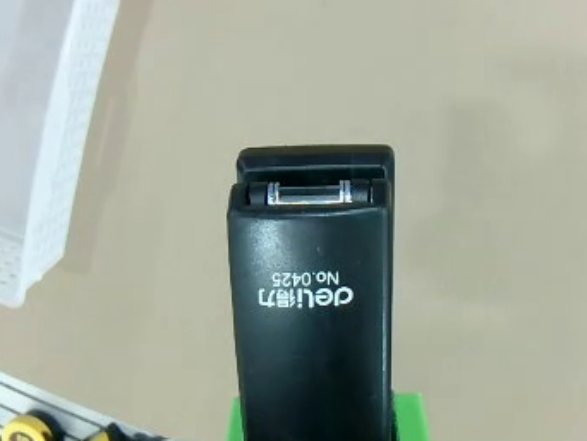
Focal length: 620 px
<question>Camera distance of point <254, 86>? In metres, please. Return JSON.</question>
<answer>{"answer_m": 0.392}</answer>
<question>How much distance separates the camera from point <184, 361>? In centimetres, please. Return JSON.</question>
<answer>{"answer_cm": 44.4}</answer>
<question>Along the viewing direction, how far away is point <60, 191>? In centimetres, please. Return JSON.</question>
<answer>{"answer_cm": 39.4}</answer>
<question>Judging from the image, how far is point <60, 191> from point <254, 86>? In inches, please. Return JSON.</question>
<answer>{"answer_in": 5.7}</answer>
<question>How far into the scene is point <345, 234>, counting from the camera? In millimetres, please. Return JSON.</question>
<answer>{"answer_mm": 106}</answer>
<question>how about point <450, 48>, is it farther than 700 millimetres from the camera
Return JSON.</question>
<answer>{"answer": false}</answer>
